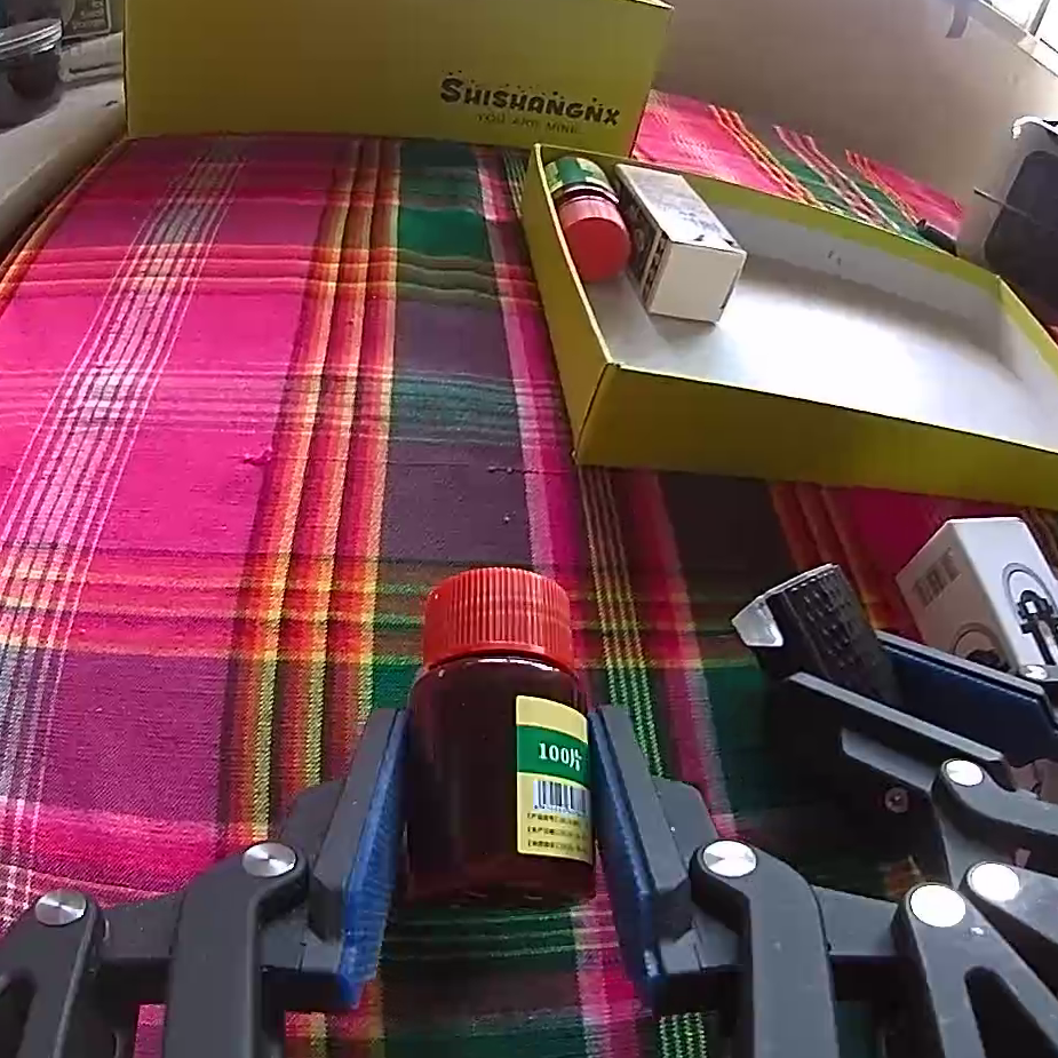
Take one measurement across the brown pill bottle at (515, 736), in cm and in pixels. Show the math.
Physical span ≈ 2.8 cm
Endpoints: (408, 736), (588, 736)
Span in pixels = 588 - 408 = 180 px
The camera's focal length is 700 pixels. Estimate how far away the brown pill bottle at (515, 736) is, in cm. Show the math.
Distance from the camera = focal length × physical span / span in pixels = 700 × 2.8 / 180 = 10.9 cm
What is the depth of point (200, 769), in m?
0.125
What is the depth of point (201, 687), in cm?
13.5
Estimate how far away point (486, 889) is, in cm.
9.4
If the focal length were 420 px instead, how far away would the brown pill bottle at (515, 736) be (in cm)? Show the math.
Distance from the camera = focal length × physical span / span in pixels = 420 × 2.8 / 180 = 6.5 cm
